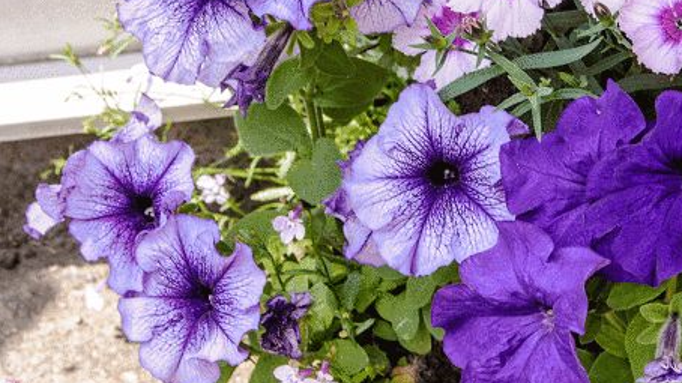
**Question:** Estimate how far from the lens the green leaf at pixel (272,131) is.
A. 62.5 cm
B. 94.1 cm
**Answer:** A

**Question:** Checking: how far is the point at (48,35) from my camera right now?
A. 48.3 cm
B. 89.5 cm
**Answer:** B

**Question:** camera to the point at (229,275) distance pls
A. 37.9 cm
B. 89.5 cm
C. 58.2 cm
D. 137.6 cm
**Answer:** C

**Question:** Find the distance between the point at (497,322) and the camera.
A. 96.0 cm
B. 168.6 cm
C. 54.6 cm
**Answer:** C

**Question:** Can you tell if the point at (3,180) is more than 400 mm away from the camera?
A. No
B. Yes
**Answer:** B

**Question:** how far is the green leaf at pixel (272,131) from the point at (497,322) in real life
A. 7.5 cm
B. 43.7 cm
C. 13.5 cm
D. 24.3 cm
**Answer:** C

